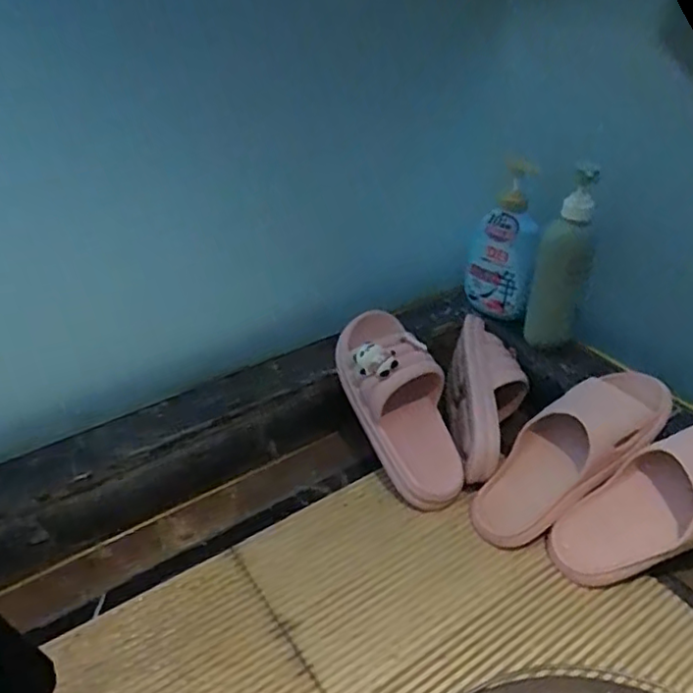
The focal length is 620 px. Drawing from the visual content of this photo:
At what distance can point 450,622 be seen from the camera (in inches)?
23.95

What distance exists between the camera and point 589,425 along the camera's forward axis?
2.297ft

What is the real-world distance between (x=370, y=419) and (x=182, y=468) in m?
0.221

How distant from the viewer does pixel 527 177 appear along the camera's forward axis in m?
0.767

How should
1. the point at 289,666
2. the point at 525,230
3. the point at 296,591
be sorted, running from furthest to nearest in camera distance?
1. the point at 525,230
2. the point at 296,591
3. the point at 289,666

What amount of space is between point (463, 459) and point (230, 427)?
0.275 meters

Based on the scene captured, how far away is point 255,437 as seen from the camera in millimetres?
743

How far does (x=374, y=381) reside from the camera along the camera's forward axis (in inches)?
27.97

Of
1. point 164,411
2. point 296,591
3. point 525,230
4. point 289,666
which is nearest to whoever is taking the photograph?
point 289,666

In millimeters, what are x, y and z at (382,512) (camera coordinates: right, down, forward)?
(41, 189, 706)

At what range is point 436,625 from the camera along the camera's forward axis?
0.605 m

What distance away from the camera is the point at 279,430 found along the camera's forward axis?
759mm

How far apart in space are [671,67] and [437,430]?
0.469 m

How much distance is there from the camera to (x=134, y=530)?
0.697 m

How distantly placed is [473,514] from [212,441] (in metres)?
0.307

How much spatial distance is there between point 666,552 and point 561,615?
0.393 ft

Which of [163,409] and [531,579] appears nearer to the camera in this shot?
[531,579]

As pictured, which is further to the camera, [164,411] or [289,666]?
[164,411]

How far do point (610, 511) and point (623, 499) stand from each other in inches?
0.76

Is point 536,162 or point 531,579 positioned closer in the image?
point 531,579

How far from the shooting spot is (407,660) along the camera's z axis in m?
0.580

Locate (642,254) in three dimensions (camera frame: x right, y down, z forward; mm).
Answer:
(346, -107, 725)

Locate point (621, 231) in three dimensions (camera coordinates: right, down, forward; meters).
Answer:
(0.323, -0.135, 0.728)
